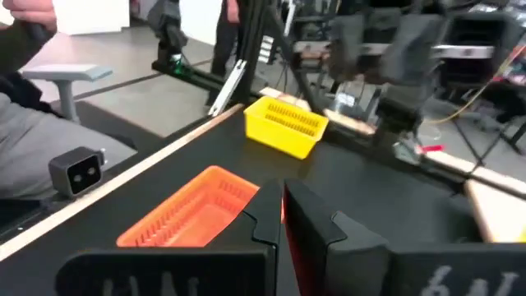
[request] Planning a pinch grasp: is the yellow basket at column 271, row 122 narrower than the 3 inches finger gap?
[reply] No.
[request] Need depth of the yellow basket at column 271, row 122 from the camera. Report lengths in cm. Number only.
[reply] 50.3
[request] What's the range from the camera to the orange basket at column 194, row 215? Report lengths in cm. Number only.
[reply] 33.2
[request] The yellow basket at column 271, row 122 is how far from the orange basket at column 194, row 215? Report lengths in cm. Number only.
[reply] 23.8
